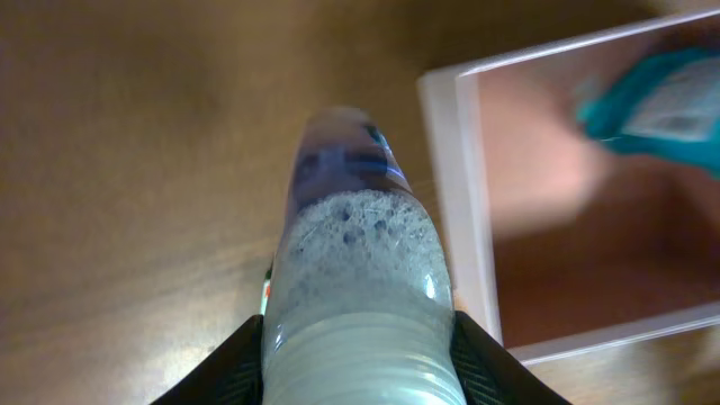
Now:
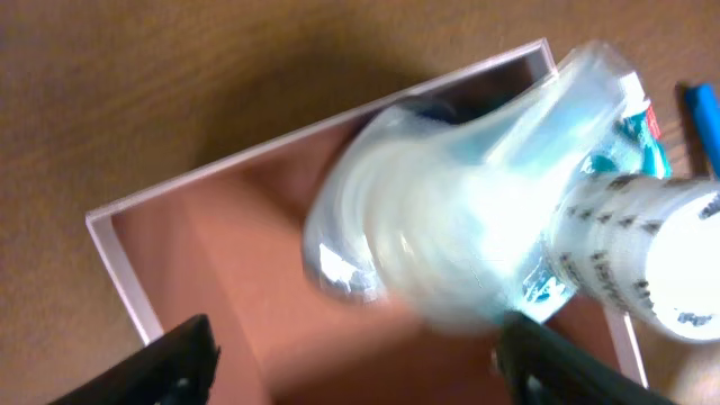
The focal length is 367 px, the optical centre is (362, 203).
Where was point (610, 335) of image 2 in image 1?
out of view
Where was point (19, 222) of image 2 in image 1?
[278, 79]
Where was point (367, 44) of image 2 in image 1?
out of view
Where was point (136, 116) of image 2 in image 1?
[392, 0]
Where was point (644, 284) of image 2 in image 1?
out of view
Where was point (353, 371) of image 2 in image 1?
[507, 244]
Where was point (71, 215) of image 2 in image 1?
[320, 79]
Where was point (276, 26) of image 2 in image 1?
out of view
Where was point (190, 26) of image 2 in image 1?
out of view
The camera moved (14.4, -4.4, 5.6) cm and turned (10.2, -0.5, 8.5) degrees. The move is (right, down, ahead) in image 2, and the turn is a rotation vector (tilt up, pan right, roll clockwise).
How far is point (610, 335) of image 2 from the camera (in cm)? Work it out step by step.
Match in image 1: out of view, so can't triangulate
Depth by eye ≈ 17.9 cm
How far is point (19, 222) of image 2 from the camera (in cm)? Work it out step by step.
Match in image 1: (278, 79)
Lens distortion: small
Corrected for the turn = (278, 79) rotated by (-10.2, 0.5, -8.5) degrees = (273, 161)
Parallax in x = 273 − 19 = 254 px
Pixels from centre = 273 − 362 = -89 px
Depth = (focal length × move right − pixels from centre × move ahead) / parallax = (367 × 14.4 − (-89) × 5.6) / 254 = (5284.8 − (-498.4)) / 254 = 5783.2 / 254 = 22.8 cm
